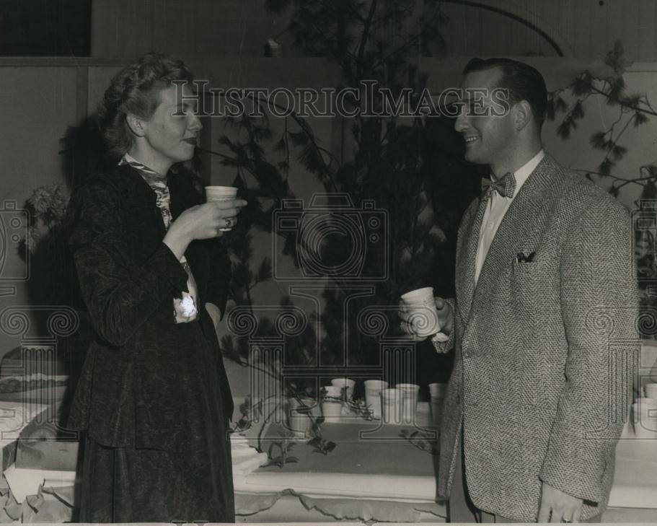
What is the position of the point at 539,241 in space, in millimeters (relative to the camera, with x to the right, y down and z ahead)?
(432, -44, 1789)

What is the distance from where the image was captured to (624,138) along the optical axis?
276 cm

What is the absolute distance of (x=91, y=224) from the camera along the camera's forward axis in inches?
74.4

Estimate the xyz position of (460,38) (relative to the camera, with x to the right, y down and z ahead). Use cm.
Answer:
(42, -72, 277)

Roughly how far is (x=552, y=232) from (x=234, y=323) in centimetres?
140

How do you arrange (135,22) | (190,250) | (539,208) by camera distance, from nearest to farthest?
(539,208), (190,250), (135,22)

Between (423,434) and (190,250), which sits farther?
(423,434)

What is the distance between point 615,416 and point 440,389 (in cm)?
115

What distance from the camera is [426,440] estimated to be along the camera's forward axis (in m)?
2.71

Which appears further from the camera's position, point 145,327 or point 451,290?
point 451,290

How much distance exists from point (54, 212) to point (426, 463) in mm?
1392

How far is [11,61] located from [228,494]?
1.53 metres

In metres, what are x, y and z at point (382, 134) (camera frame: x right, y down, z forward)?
(0.18, -0.42, 2.84)

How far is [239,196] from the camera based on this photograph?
2839 mm

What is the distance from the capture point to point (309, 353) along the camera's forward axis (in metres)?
2.86

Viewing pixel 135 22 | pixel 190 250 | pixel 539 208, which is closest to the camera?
pixel 539 208

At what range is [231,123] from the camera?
2.85 metres

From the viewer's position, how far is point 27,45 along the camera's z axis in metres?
2.72

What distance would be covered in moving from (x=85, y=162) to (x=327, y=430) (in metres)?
1.15

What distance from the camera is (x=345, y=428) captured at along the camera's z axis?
9.20ft

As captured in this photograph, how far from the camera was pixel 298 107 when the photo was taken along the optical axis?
285 cm

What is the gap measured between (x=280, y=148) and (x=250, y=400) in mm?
819

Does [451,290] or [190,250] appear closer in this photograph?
[190,250]
